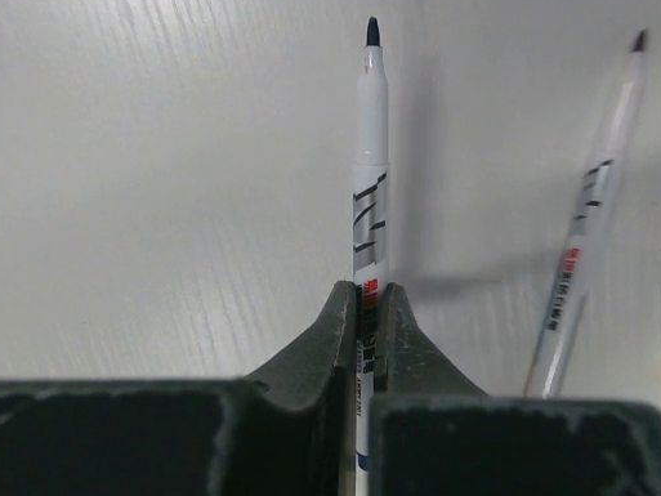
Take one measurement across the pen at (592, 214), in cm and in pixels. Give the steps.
True span: about 1.2 cm
Opposite edges: (575, 210), (610, 220)
Apparent span = sqrt((610 - 575)^2 + (220 - 210)^2) = 36 px
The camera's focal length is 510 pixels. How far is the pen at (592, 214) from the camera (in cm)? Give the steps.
Distance = focal length * true span / apparent span = 510 * 1.2 / 36 = 17.0 cm
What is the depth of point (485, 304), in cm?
17.2
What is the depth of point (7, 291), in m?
0.17
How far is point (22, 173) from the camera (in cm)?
16.0
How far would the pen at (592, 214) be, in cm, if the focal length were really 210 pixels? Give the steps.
Distance = focal length * true span / apparent span = 210 * 1.2 / 36 = 7.0 cm
